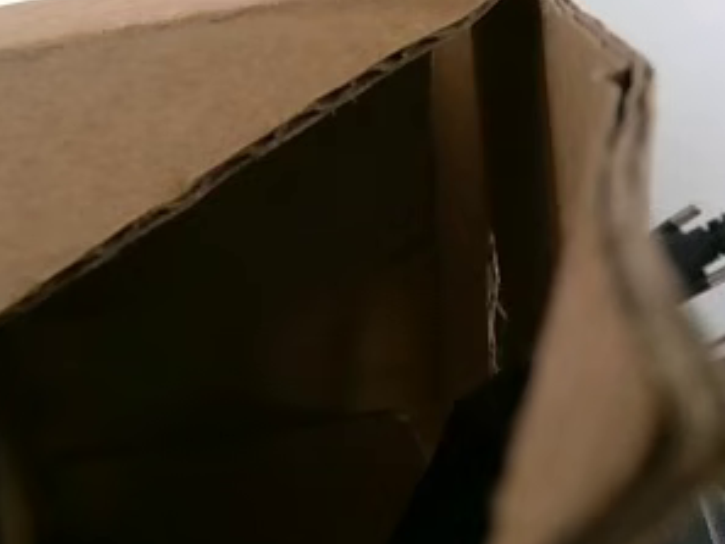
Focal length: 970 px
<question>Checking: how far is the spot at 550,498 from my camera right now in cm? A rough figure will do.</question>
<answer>6</answer>
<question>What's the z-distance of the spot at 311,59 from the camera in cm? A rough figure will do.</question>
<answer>6</answer>
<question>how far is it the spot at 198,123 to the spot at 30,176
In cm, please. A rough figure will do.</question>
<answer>1</answer>
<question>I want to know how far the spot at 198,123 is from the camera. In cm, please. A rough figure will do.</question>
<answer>6</answer>
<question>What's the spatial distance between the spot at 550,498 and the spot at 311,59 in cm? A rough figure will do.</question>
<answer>3</answer>
